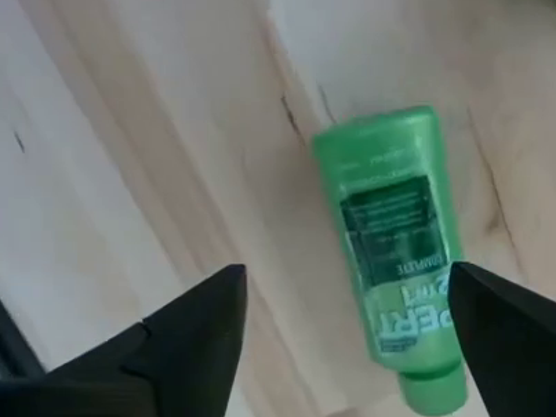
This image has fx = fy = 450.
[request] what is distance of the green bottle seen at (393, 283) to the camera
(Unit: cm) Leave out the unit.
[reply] 12.8
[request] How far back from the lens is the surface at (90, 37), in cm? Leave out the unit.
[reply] 15.2
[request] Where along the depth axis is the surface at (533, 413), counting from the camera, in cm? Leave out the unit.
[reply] 7.1
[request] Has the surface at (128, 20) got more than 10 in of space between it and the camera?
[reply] Nope.
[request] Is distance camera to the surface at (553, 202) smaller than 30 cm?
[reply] Yep.
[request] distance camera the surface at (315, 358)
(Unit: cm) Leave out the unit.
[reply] 16.8
